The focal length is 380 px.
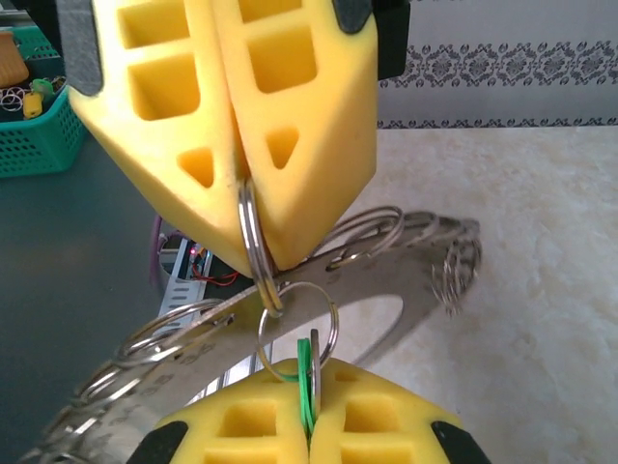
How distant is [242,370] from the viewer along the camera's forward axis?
1.232 ft

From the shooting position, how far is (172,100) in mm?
64

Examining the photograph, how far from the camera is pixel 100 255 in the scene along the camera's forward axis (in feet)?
1.55

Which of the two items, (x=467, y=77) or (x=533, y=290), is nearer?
(x=533, y=290)

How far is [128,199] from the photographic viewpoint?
1.755ft

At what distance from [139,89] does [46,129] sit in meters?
0.57

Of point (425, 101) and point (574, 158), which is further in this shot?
point (425, 101)

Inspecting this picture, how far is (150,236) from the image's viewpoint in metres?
0.49

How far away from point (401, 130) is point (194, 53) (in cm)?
60.1

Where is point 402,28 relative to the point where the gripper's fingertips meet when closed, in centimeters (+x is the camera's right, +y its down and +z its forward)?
(2.7, -9.8, 2.0)

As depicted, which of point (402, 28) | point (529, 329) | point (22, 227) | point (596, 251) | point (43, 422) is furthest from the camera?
point (22, 227)

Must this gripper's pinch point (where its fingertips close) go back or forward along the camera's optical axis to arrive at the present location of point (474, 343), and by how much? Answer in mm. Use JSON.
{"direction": "forward", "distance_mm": 289}

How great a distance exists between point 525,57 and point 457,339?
19.01 inches

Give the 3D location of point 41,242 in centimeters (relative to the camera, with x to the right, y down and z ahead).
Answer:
(-35.0, 0.8, 49.0)

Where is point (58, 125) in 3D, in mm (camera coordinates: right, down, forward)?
(-351, -155, 525)

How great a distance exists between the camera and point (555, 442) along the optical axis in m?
0.32

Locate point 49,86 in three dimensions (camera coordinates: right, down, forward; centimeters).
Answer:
(-36.1, -20.8, 52.2)

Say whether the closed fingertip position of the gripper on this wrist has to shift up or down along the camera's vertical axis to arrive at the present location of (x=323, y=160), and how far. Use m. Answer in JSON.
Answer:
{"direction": "up", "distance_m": 0.047}

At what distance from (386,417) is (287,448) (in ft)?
0.07

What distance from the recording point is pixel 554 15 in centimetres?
55.0

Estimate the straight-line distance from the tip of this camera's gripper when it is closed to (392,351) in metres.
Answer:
0.31

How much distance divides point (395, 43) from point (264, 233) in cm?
9.0

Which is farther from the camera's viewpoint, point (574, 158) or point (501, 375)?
point (574, 158)

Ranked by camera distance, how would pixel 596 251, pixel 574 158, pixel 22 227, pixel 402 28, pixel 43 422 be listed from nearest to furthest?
pixel 402 28
pixel 43 422
pixel 596 251
pixel 22 227
pixel 574 158

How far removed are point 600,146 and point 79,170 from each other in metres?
0.80

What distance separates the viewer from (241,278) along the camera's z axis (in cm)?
43.5

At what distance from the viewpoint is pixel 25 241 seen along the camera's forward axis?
1.615 feet
